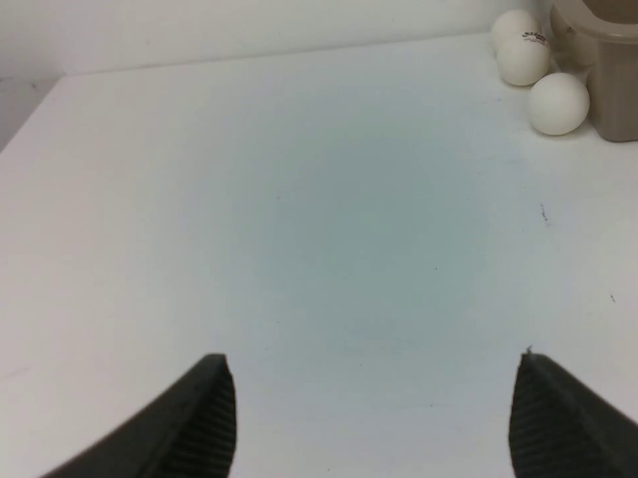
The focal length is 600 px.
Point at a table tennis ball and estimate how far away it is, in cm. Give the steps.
Pixel: (558, 103)
Edge pixels: (528, 104), (589, 104)
Size in pixels = 589 − 528 = 61 px
Real size ≈ 4.0 cm
Depth = focal length × real size / size in pixels = 600 × 4.0 / 61 = 39.3 cm
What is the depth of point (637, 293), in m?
0.32
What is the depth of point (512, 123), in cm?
45.3
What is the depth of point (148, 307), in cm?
34.3
